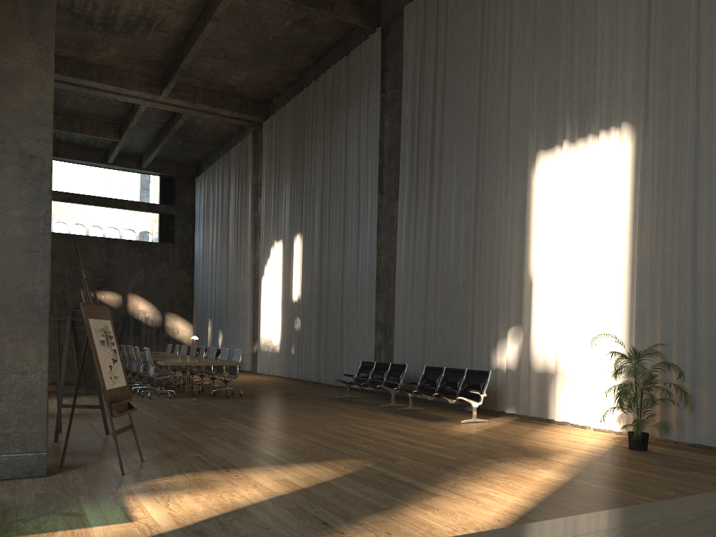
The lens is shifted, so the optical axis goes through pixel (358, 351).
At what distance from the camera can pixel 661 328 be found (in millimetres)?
8129

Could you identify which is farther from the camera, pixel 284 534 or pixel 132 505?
pixel 132 505

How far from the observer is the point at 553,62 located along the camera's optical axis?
986 cm

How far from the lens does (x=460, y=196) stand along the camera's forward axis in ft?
38.8

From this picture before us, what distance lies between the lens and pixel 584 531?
121 inches

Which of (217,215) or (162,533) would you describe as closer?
(162,533)

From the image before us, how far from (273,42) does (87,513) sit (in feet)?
51.7

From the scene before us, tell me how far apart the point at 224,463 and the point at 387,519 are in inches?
93.3

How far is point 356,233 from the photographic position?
15.4 m

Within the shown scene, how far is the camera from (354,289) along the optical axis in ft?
50.1

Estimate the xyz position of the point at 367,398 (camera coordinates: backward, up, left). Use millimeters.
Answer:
(-13600, -1032, -209)

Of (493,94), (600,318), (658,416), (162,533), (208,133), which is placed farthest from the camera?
(208,133)

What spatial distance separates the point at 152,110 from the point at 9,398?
19.6 metres

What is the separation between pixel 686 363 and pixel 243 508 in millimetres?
6117

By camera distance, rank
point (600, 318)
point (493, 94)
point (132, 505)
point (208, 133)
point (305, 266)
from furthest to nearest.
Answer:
1. point (208, 133)
2. point (305, 266)
3. point (493, 94)
4. point (600, 318)
5. point (132, 505)

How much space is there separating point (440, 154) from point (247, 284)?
11.5 meters

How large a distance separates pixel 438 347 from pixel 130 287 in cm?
1992

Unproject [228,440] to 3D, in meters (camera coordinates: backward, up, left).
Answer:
(-7.55, -1.09, 1.58)

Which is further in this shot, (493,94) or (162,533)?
(493,94)

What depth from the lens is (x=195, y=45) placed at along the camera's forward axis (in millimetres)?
15953

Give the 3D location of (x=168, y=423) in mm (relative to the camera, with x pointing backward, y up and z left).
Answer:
(-8865, -1036, 2739)

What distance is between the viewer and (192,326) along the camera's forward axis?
96.7ft

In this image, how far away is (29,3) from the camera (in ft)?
17.1
